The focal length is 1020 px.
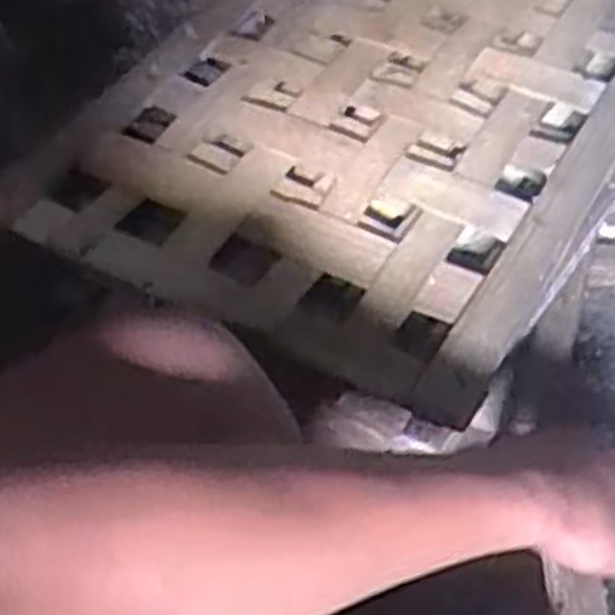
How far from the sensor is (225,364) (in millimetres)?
412

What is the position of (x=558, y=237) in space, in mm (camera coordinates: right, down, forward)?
(155, -43, 625)

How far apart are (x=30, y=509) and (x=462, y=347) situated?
12.68 inches

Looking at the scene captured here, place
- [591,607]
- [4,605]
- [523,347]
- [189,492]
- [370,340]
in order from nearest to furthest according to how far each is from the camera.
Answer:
1. [4,605]
2. [189,492]
3. [591,607]
4. [370,340]
5. [523,347]

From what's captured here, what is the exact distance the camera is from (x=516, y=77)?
75.0 centimetres

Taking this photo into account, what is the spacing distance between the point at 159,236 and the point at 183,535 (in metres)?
0.353

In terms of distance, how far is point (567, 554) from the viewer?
1.522 feet

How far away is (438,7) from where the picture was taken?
2.627 feet

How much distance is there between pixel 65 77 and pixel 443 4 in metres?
0.379

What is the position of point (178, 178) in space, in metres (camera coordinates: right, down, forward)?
(-0.086, -0.086, 0.682)

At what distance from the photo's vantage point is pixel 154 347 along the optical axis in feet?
1.335

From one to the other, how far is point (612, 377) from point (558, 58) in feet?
0.808

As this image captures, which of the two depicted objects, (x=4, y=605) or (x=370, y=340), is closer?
(x=4, y=605)

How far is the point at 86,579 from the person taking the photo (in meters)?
0.303

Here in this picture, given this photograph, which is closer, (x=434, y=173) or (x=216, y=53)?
(x=434, y=173)

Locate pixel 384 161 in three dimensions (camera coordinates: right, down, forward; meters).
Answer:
(0.051, -0.098, 0.680)

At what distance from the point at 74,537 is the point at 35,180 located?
16.91 inches

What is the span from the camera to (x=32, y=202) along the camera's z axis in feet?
2.230

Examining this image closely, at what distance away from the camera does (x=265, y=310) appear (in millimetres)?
600

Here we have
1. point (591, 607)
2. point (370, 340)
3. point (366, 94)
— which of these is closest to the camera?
point (591, 607)

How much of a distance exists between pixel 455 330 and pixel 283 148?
0.642 ft

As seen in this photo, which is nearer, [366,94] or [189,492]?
[189,492]

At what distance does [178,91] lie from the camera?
2.455ft
